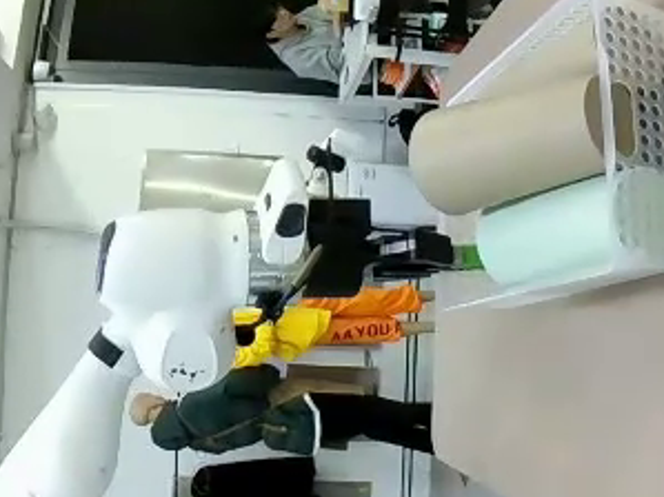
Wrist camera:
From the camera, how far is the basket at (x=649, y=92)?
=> about 1.7 feet
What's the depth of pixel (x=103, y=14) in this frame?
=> about 14.8 feet
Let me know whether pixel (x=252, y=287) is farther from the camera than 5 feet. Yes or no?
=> no
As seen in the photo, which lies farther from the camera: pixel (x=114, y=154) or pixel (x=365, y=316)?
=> pixel (x=114, y=154)
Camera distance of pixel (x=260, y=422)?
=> about 11.7 feet
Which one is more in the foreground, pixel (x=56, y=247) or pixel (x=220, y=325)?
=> pixel (x=220, y=325)
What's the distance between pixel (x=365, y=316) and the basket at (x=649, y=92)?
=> about 10.7 feet
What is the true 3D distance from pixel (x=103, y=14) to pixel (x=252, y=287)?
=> about 14.1 feet
